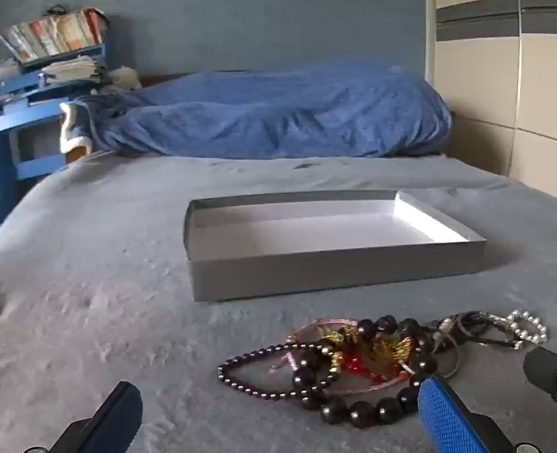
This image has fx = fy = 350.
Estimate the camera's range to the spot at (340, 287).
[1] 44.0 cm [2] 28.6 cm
[2] 28.6 cm

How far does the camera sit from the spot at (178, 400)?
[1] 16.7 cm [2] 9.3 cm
[1] 16.7 cm

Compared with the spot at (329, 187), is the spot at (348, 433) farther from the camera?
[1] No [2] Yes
[1] No

